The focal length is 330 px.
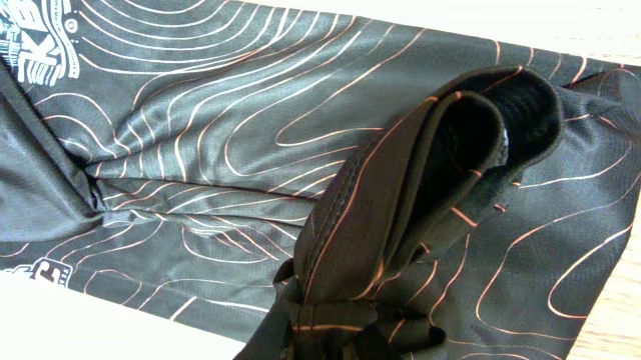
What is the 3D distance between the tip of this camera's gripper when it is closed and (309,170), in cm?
8.7

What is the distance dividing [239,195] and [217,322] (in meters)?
0.10

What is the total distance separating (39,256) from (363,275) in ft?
0.86

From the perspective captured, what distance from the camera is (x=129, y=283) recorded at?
0.729 ft

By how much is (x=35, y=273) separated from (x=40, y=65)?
155 mm

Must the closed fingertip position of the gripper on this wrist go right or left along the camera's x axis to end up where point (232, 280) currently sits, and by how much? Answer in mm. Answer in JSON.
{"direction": "left", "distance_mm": 53}

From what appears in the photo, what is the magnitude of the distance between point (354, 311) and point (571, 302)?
0.485 ft

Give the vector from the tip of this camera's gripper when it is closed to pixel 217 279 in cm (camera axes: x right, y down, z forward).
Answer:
(-6.3, 2.9, 11.0)

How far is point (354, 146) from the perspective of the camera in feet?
0.54

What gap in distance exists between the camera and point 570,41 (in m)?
0.13

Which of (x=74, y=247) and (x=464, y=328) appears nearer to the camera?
(x=464, y=328)

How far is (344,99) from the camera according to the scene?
16.0 centimetres

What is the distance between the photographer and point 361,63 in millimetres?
154

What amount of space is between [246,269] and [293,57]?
0.411ft

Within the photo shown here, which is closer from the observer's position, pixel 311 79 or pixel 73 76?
pixel 311 79

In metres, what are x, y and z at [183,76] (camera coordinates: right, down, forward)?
(-0.072, -0.055, 0.175)

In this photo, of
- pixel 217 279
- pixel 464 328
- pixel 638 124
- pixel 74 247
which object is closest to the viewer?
pixel 638 124

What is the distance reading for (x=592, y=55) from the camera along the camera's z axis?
0.13 metres

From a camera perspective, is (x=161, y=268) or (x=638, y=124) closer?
(x=638, y=124)

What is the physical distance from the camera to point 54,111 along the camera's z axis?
7.46 inches

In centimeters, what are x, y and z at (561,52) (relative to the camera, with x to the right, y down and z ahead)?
(10.3, -5.3, 13.6)

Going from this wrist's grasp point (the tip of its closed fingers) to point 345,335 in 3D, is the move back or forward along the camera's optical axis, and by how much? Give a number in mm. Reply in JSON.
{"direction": "back", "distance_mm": 31}

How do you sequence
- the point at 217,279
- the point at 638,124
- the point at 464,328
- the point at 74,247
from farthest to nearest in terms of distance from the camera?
the point at 74,247 → the point at 217,279 → the point at 464,328 → the point at 638,124

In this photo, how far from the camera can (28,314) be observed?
0.26m

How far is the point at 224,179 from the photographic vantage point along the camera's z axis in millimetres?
180

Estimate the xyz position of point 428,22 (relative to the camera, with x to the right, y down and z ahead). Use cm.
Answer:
(4.9, -7.0, 14.4)

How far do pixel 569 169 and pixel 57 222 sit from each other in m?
0.27
